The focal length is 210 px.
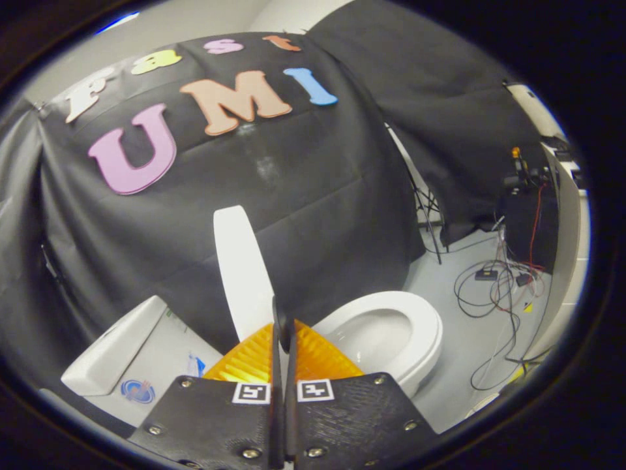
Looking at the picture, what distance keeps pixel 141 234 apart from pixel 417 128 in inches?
52.70

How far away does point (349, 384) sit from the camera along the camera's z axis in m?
0.062

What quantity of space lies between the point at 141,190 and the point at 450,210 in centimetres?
148.6

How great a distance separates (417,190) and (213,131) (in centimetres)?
108.7

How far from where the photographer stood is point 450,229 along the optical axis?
1.164 meters

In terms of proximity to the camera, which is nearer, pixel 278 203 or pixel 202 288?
pixel 202 288

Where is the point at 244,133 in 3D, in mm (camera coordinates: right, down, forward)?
(-224, -412, 643)

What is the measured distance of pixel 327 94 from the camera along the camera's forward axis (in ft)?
2.639

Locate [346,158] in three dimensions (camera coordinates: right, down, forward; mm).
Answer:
(146, -357, 825)

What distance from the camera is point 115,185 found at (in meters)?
0.443

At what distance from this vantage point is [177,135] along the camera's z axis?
1.740ft

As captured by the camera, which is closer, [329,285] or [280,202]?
[280,202]

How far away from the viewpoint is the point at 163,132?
0.504m

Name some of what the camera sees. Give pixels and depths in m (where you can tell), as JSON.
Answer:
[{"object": "white toilet lid", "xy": [241, 268]}, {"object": "tripod leg", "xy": [428, 221], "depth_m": 1.190}, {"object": "tank", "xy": [121, 352]}]

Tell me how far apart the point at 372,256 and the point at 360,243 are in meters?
0.098

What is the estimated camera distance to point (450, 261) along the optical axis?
1071 millimetres

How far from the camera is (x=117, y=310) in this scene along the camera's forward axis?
41.4 centimetres

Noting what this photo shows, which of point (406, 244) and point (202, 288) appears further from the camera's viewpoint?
point (406, 244)
